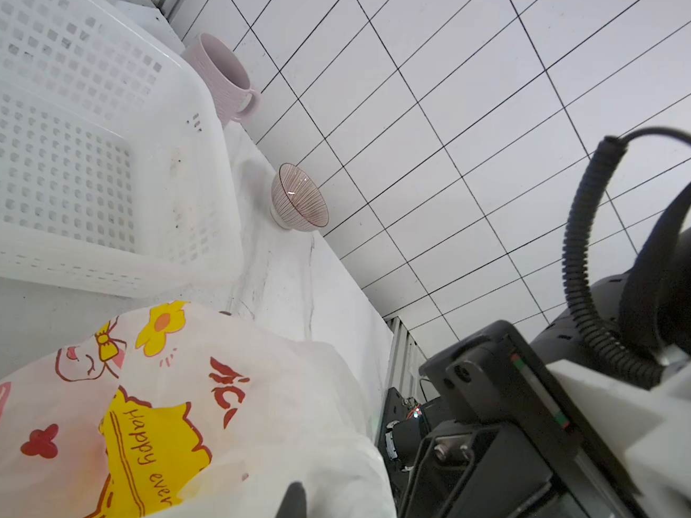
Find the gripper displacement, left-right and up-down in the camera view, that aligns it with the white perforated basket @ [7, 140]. Move the gripper 26.7 centimetres left and 6.1 centimetres up.
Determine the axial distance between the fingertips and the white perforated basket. Something like 27.0 centimetres.
